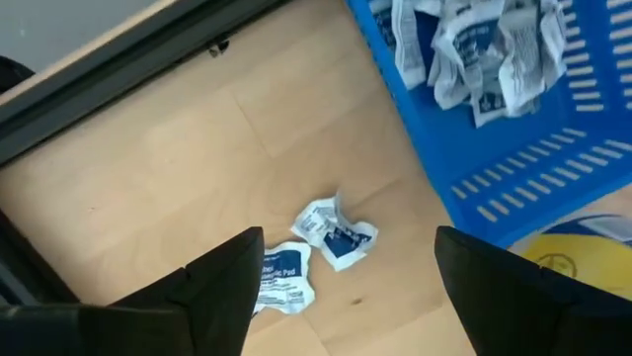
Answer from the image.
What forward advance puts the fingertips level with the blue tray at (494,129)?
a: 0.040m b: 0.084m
b: 0.084m
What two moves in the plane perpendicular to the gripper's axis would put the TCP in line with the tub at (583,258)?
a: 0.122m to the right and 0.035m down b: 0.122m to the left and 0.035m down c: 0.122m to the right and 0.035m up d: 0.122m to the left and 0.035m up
a: 0.122m to the right and 0.035m down
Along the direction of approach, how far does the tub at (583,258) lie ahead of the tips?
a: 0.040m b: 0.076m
a: 0.040m
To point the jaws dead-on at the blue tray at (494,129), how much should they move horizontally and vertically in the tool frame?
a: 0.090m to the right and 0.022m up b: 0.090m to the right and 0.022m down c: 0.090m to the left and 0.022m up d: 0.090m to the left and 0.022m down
a: 0.090m to the right and 0.022m up
